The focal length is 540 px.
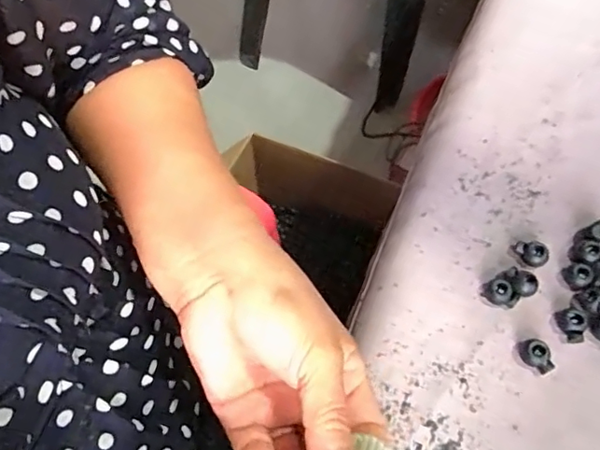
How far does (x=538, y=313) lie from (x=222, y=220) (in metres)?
0.20

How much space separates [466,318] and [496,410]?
0.176 ft

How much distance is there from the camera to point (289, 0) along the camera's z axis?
4.463 ft

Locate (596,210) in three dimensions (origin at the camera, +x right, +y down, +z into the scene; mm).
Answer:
(200, -10, 377)

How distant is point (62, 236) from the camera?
0.22 meters

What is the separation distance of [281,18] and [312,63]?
0.446 ft

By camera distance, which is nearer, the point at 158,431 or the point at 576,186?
the point at 158,431

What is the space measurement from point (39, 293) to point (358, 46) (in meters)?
1.25

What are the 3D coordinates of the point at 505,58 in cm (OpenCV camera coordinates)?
(16.1, -13.1, 43.4)

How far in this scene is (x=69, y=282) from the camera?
0.712 feet

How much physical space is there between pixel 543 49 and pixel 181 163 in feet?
1.05

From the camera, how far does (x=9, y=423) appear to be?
0.665 ft

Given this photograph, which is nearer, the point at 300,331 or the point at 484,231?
the point at 300,331

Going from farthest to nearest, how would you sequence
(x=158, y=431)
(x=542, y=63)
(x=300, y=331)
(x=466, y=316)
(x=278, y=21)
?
(x=278, y=21) → (x=542, y=63) → (x=466, y=316) → (x=158, y=431) → (x=300, y=331)

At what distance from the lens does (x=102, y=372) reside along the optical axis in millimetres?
273

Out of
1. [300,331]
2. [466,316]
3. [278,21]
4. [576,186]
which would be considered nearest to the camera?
[300,331]

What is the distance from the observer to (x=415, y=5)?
3.130ft

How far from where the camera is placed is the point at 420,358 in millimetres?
320

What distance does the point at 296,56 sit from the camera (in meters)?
1.39

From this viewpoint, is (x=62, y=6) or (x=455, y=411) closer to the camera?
(x=62, y=6)

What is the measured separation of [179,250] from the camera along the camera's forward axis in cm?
25.9

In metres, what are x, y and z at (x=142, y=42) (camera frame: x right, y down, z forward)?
(-0.091, -0.105, 0.309)

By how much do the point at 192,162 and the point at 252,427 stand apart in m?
0.14
